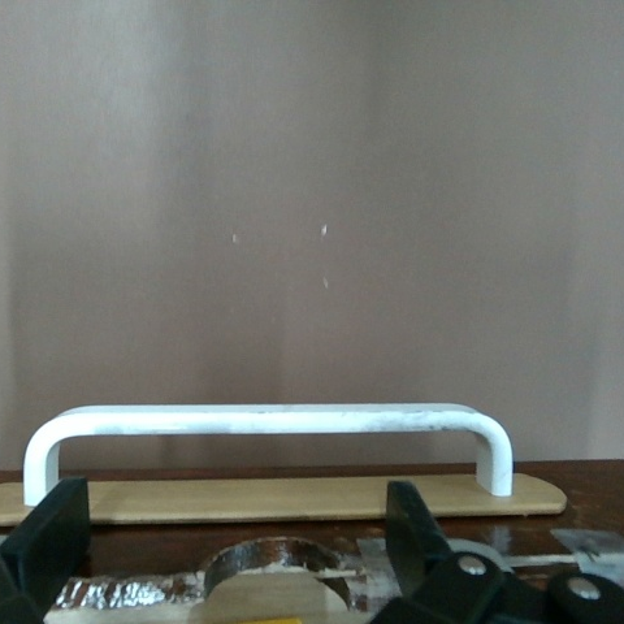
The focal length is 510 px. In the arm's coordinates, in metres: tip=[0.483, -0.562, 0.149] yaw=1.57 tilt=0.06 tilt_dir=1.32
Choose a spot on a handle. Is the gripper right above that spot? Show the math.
Handle: pixel (268, 423)
Spot straight below the gripper: (239, 479)
Error right in the image ≈ 0.012 m
Error up in the image ≈ 0.019 m
Image right, in the arm's axes = (cos(yaw), sin(yaw)) = (cos(1.57), sin(1.57)) = (0.001, 1.000)
Image up, in the arm's axes = (-sin(yaw), cos(yaw)) = (-1.000, 0.001)
Move = error right · image right + error up · image up = 0.012 · (0.001, 1.000) + 0.019 · (-1.000, 0.001) = (-0.019, 0.012) m
New position = tip + move = (0.483, -0.562) + (-0.019, 0.012) = (0.464, -0.550) m
Distance to move = √((-0.019)² + 0.012²) = 0.022 m
Lined up (within 0.02 m)? 0.022 ≥ 0.02, so no
